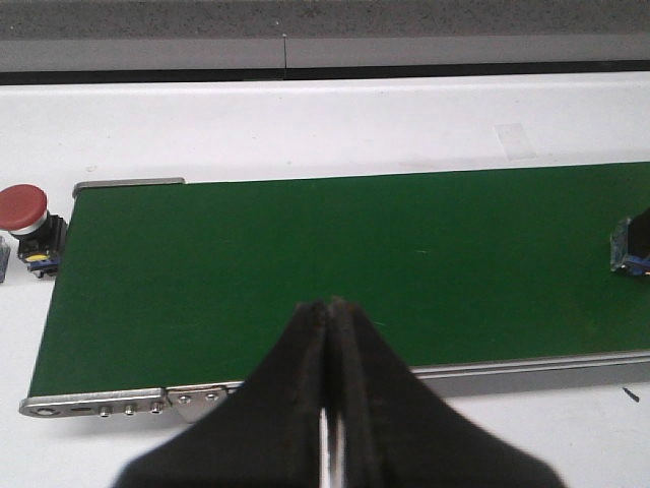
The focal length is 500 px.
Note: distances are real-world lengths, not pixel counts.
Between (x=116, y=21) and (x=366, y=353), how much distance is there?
0.48 meters

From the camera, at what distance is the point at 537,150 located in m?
0.49

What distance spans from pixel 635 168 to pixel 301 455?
0.41 metres

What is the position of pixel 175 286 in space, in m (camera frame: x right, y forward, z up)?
(-0.096, 0.320, -0.041)

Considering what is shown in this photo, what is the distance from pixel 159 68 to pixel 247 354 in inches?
14.03

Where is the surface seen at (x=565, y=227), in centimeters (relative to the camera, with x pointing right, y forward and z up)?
(17.0, 35.6, -0.4)

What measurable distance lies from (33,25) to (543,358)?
1.669 feet

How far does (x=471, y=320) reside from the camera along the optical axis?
0.31m

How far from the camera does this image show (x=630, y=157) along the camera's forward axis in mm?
489

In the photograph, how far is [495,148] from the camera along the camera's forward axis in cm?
48.9

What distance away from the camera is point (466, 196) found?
370mm

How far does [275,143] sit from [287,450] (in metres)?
0.44

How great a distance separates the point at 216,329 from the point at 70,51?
35.6 cm

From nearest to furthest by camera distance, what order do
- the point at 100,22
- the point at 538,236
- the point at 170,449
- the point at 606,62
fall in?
the point at 170,449 < the point at 538,236 < the point at 100,22 < the point at 606,62

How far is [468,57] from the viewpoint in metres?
0.54

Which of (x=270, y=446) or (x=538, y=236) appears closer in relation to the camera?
(x=270, y=446)

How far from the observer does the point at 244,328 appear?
305 millimetres

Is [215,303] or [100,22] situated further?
[100,22]

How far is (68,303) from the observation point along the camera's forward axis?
1.018 ft

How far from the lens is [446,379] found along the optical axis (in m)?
0.36

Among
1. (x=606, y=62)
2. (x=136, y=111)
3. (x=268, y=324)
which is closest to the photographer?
(x=268, y=324)

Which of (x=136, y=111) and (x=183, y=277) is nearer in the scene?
(x=183, y=277)

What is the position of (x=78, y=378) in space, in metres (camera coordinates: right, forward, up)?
(-0.140, 0.284, -0.089)
